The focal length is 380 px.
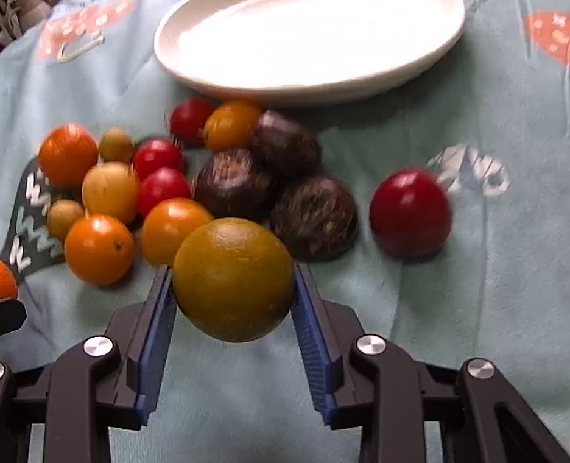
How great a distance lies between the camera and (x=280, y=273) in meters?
0.110

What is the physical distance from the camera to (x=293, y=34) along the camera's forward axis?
0.921 ft

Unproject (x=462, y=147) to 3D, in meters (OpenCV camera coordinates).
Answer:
(0.101, -0.043, 0.190)

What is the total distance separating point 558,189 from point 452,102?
8.8 centimetres

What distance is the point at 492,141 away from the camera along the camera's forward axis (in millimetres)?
185

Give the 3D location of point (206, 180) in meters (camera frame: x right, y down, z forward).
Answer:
(-0.040, -0.026, 0.188)

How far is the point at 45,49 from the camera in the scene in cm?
36.5

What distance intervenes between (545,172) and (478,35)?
14.1cm

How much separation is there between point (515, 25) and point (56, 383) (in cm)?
35.6

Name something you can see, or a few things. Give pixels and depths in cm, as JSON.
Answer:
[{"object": "greenish-yellow citrus", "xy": [234, 279], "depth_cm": 10.4}]

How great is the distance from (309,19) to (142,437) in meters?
0.324

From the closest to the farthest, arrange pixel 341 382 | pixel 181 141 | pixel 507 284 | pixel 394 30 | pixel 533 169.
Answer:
1. pixel 341 382
2. pixel 507 284
3. pixel 533 169
4. pixel 181 141
5. pixel 394 30

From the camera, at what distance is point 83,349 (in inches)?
2.81

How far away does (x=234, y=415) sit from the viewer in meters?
0.142

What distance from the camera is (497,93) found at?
202 mm

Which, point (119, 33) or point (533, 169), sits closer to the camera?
point (533, 169)

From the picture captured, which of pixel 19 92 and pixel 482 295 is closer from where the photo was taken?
pixel 482 295

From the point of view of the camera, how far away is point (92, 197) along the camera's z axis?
190 millimetres
